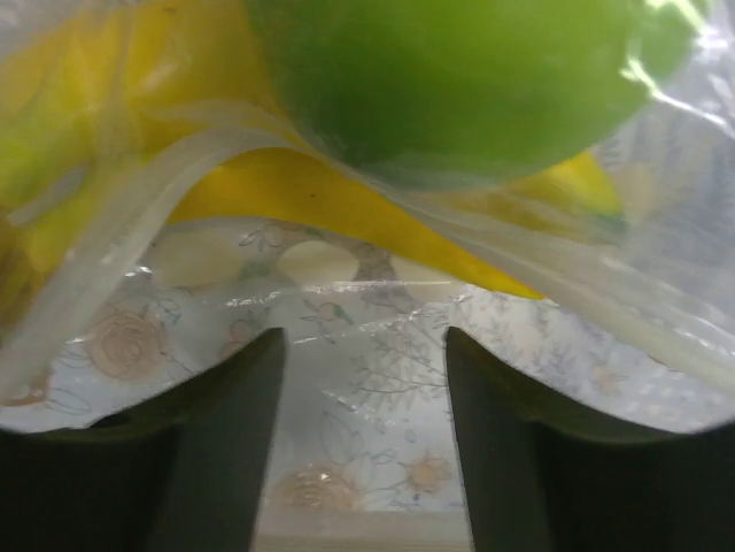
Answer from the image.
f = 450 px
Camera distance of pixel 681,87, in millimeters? 228
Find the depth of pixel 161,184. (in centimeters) 17.1
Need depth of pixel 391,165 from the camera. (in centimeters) 17.6
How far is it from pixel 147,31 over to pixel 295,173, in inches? 2.9
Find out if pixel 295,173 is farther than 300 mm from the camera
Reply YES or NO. NO
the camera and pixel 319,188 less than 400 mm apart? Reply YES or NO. YES
